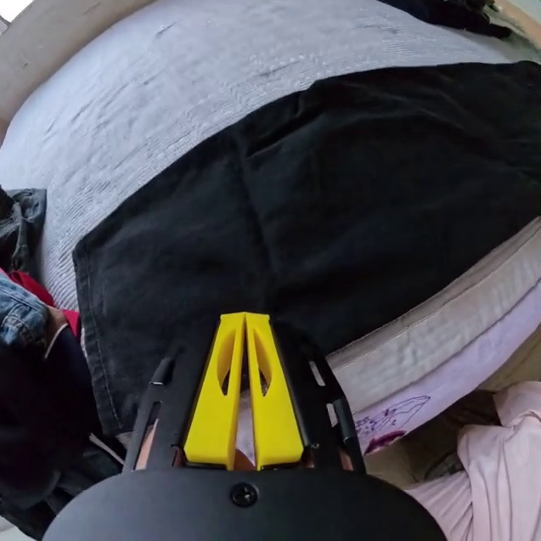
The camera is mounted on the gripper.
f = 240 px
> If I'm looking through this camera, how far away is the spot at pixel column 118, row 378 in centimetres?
~23.6 centimeters
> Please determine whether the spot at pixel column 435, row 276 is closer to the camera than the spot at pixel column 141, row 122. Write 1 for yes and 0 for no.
1
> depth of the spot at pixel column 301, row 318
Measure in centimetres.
~23.5 centimeters
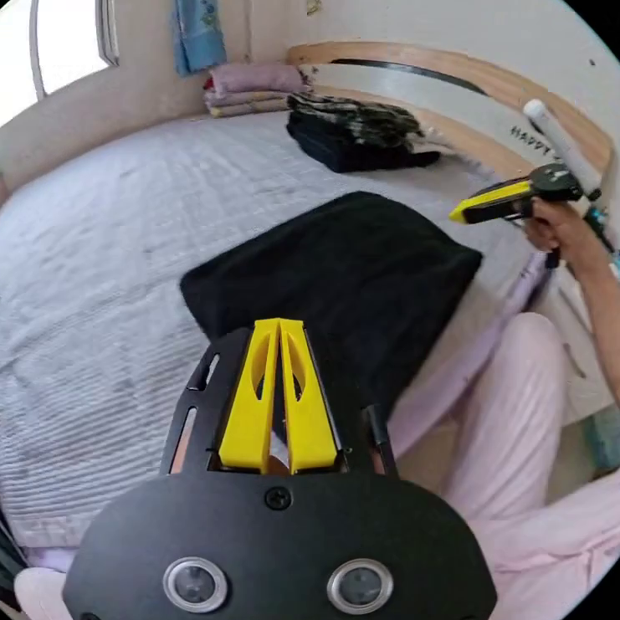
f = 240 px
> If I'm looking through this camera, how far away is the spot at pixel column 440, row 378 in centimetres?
~34.4 centimeters
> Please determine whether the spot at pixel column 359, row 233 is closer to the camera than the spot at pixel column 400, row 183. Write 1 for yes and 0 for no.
1
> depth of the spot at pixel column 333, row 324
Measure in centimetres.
~32.3 centimeters
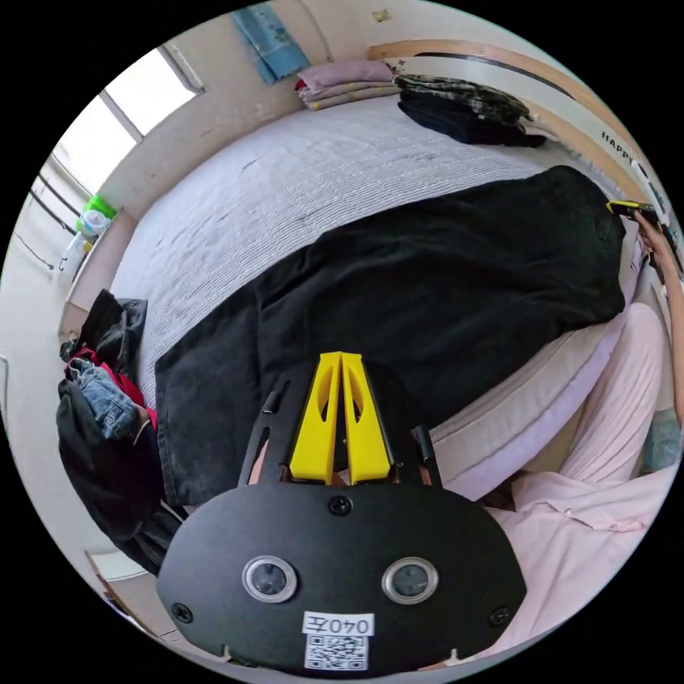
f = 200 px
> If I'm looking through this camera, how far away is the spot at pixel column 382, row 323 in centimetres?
~23.9 centimeters
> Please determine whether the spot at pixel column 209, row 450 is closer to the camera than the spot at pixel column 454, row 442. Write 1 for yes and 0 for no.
0
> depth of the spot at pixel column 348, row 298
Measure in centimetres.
~25.5 centimeters
